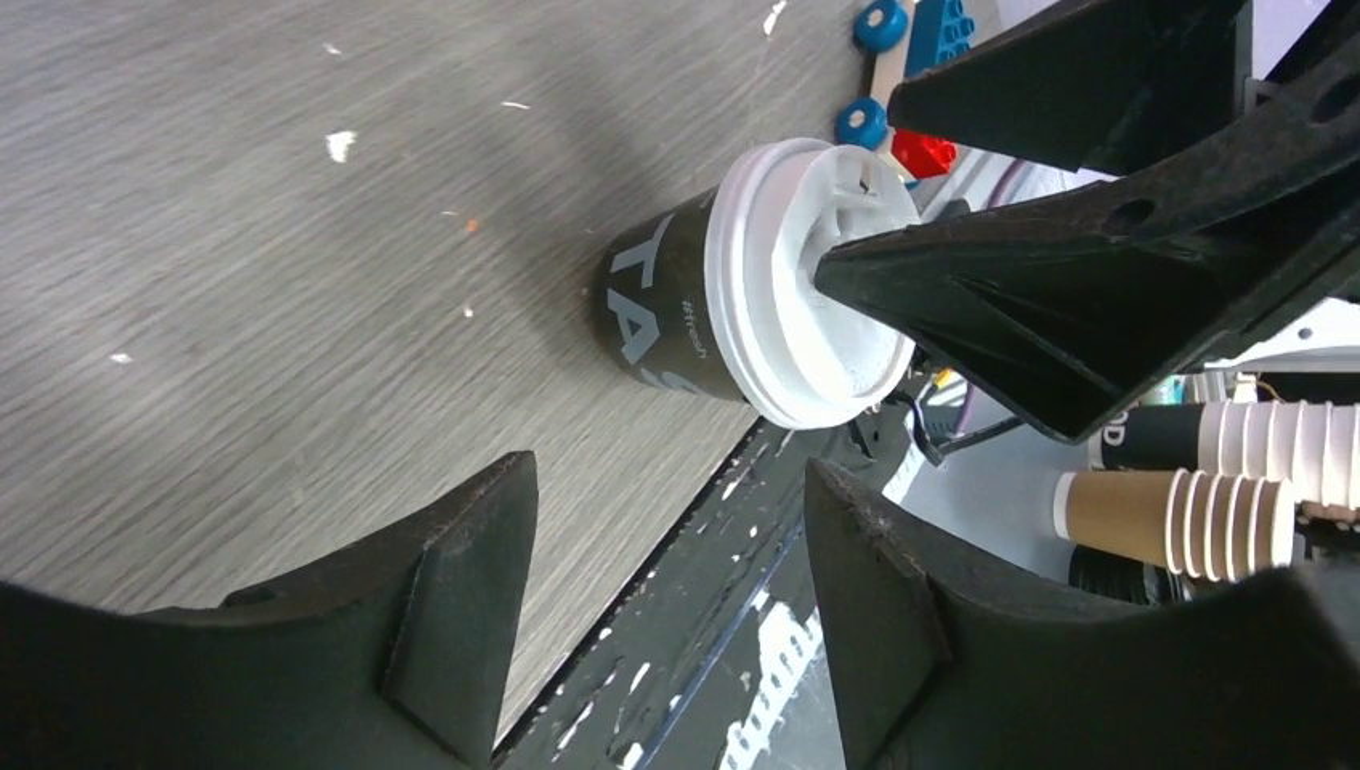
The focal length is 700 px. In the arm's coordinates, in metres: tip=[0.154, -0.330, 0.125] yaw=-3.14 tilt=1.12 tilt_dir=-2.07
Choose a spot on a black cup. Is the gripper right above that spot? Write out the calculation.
Black cup: at (648, 308)
Going straight down, the gripper lands at: (434, 452)
Error right in the image ≈ 0.046 m
Error up in the image ≈ 0.047 m
Image right, in the arm's axes = (cos(yaw), sin(yaw)) = (cos(-3.14), sin(-3.14)) = (-1.000, -0.002)
Image up, in the arm's axes = (-sin(yaw), cos(yaw)) = (0.002, -1.000)
Move = error right * image right + error up * image up = 0.046 * (-1.000, -0.002) + 0.047 * (0.002, -1.000) = (-0.046, -0.047) m
Target = tip + move = (0.154, -0.330) + (-0.046, -0.047) = (0.108, -0.377) m
Length of the move = sqrt((-0.046)^2 + (-0.047)^2) = 0.066 m
Lined up (within 0.02 m)? 0.066 >= 0.02, so no
